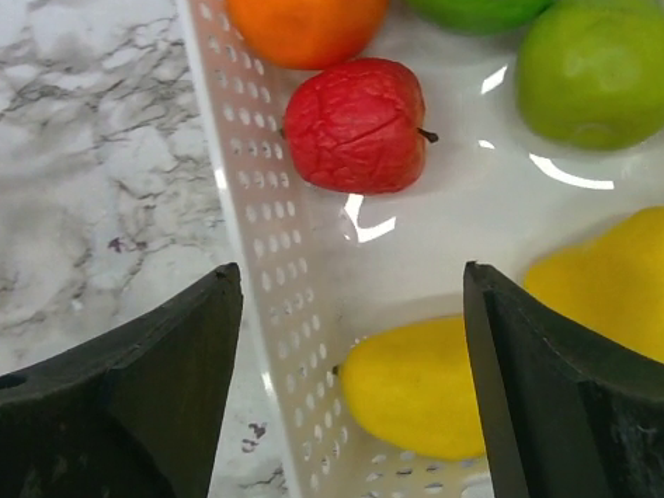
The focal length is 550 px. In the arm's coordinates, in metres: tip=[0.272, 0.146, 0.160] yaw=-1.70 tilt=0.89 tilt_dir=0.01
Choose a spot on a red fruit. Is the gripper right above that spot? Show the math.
Red fruit: pixel (354, 136)
Going straight down, the gripper lands at: (415, 245)
Gap right in the image ≈ -0.019 m
Gap up in the image ≈ 0.050 m
Image right, in the arm's axes = (cos(yaw), sin(yaw)) = (cos(-1.70), sin(-1.70)) = (-0.129, -0.992)
Image up, in the arm's axes = (-sin(yaw), cos(yaw)) = (0.992, -0.129)
Move = gap right * image right + gap up * image up = -0.019 * (-0.129, -0.992) + 0.050 * (0.992, -0.129) = (0.052, 0.012) m
Target = tip + move = (0.272, 0.146) + (0.052, 0.012) = (0.324, 0.158) m
Distance to move = sqrt(0.052^2 + 0.012^2) = 0.053 m
Lined up (within 0.02 m)? 0.053 >= 0.02, so no
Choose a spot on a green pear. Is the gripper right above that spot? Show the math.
Green pear: pixel (604, 66)
Going straight down, the gripper lands at: (415, 245)
Gap right in the image ≈ 0.082 m
Gap up in the image ≈ 0.073 m
Image right, in the arm's axes = (cos(yaw), sin(yaw)) = (cos(-1.70), sin(-1.70)) = (-0.129, -0.992)
Image up, in the arm's axes = (-sin(yaw), cos(yaw)) = (0.992, -0.129)
Move = gap right * image right + gap up * image up = 0.082 * (-0.129, -0.992) + 0.073 * (0.992, -0.129) = (0.062, -0.091) m
Target = tip + move = (0.272, 0.146) + (0.062, -0.091) = (0.334, 0.055) m
Distance to move = sqrt(0.062^2 + (-0.091)^2) = 0.110 m
Lined up (within 0.02 m)? 0.110 >= 0.02, so no
